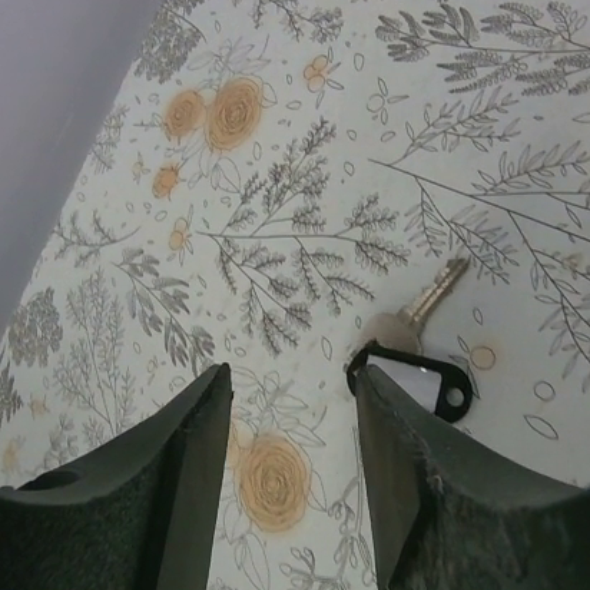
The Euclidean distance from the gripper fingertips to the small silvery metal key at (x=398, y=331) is 0.07m.
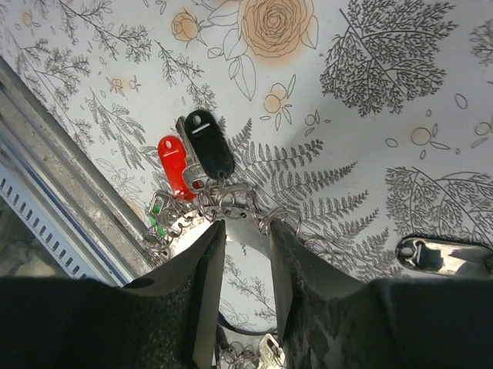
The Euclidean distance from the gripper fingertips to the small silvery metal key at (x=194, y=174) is 0.08m.
